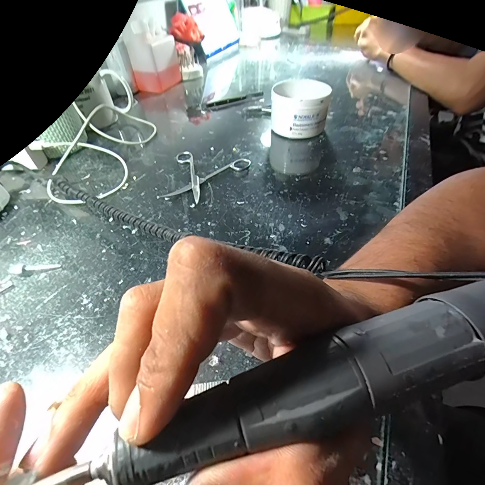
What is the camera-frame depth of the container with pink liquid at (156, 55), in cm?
61.3
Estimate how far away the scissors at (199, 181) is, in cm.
38.4
